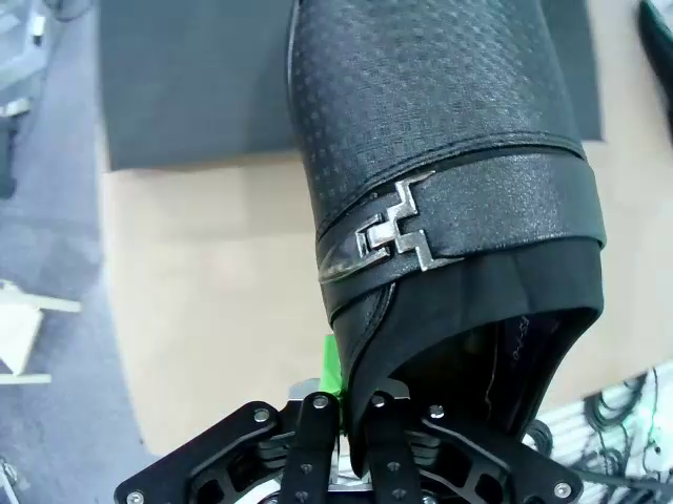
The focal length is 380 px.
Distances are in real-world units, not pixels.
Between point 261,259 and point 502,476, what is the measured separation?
31.3cm

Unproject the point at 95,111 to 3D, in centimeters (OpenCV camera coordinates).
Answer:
(-90.4, -54.5, 115.5)

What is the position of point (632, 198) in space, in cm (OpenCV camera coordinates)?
(39.7, -7.7, 39.4)

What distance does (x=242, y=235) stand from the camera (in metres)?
0.362

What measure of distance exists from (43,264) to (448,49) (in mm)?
1593

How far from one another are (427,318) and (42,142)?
5.432 ft

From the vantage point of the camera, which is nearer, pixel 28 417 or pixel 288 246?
pixel 288 246

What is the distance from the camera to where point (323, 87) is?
0.339 ft

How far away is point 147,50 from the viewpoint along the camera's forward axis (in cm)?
25.9

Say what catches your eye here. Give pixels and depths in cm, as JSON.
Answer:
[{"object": "small silver zigzag ornament", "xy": [381, 234], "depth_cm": 9.1}]

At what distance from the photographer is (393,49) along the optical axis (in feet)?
0.305

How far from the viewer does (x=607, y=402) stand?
0.553 meters

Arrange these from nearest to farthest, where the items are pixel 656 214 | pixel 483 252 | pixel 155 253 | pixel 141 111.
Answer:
pixel 483 252 < pixel 141 111 < pixel 155 253 < pixel 656 214

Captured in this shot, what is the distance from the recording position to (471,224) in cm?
8.2

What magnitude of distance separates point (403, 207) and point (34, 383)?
5.883 ft

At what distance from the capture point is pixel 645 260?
1.308 feet

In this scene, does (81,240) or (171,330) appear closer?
(171,330)

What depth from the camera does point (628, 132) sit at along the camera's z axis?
0.391m
